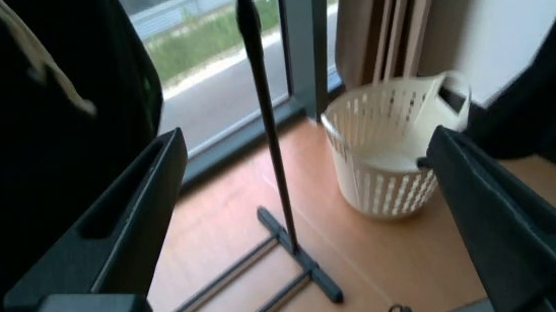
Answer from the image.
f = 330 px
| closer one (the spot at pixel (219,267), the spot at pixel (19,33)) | the spot at pixel (19,33) |
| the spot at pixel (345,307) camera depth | 94.8 centimetres |
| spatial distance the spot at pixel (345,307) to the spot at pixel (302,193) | 41.9 centimetres |
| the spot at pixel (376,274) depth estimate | 100.3 centimetres |
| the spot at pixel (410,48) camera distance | 120.8 centimetres |
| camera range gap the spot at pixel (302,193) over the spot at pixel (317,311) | 27.4 centimetres |
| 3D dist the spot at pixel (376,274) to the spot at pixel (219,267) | 49.3 centimetres |
